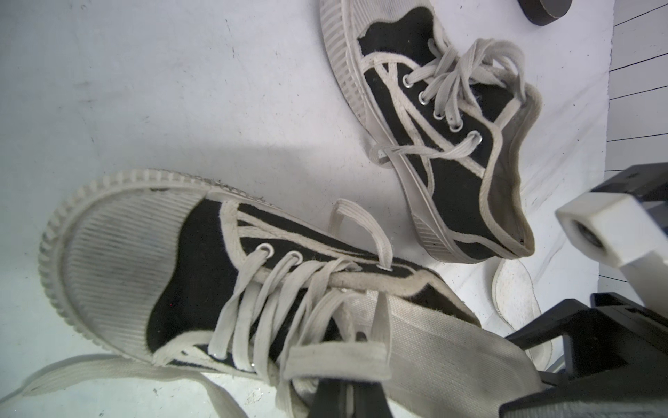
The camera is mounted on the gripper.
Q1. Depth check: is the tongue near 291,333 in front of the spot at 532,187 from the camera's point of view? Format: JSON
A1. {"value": true}

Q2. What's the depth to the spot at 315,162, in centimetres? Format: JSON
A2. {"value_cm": 17.5}

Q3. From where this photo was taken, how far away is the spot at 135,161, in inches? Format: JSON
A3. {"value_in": 5.0}

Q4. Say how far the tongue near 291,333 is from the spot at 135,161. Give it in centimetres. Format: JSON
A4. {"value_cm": 12.2}

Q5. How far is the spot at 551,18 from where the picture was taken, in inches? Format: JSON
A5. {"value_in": 11.3}

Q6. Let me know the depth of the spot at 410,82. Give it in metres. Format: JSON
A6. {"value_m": 0.157}

